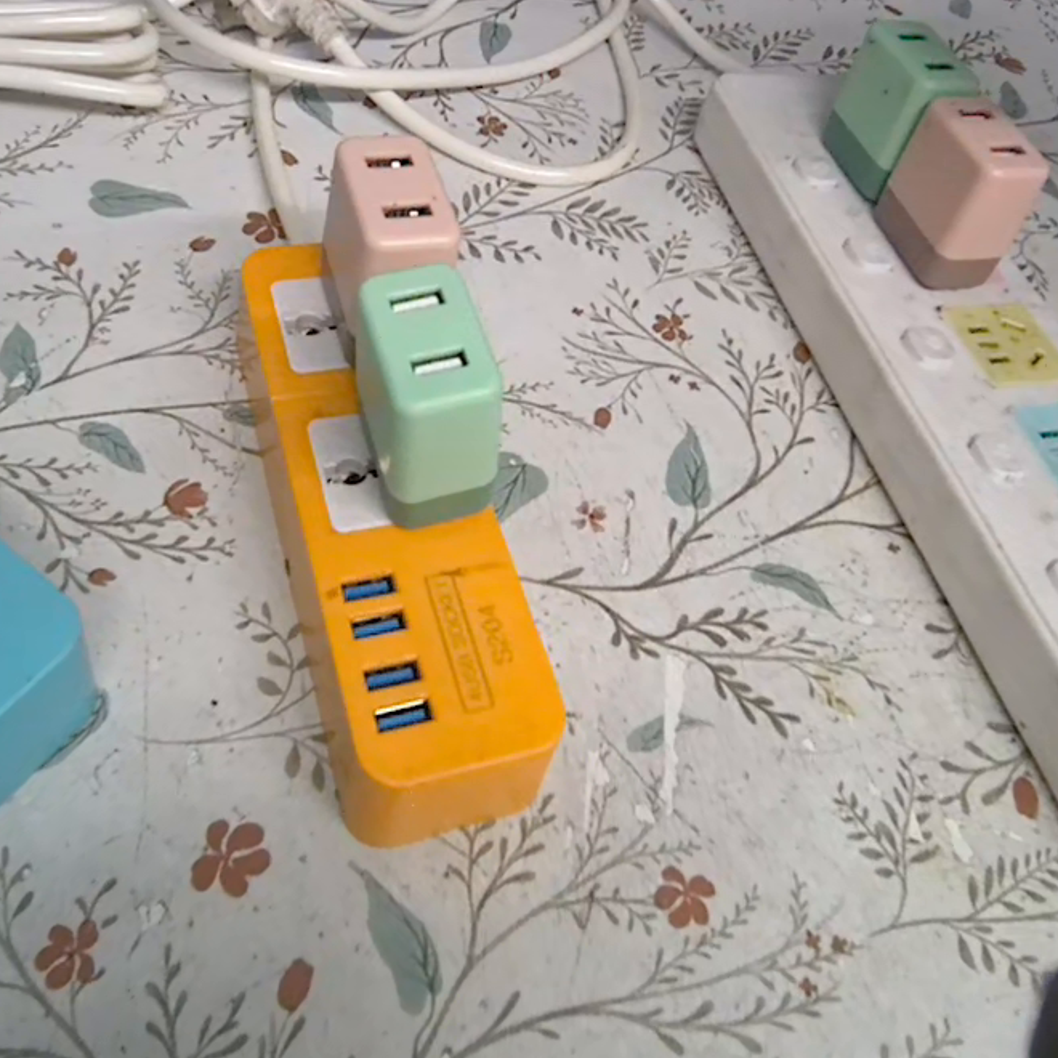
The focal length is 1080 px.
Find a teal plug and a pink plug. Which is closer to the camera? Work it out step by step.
Teal plug: at (430, 372), depth ~ 23.7 cm
Pink plug: at (964, 186), depth ~ 33.8 cm
Comparison: 23.7 < 33.8
Answer: teal plug
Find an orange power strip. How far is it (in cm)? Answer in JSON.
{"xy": [441, 701], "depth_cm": 24.1}
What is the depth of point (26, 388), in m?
0.310
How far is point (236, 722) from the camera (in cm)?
26.0
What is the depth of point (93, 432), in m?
0.305
